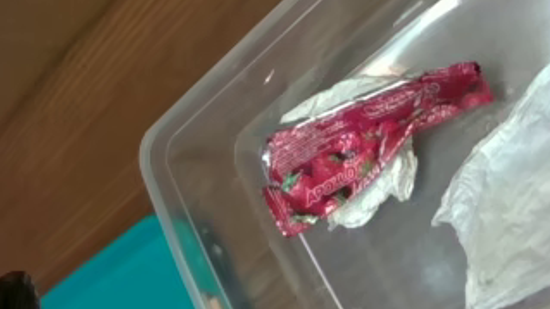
Q1. depth of the point at (x=187, y=126)
A1. ~312 millimeters

Q2. Find the depth of the point at (x=61, y=180).
A2. ~531 millimeters

Q3. dist the point at (x=221, y=76) to the point at (x=187, y=126)?
A3. ~40 millimeters

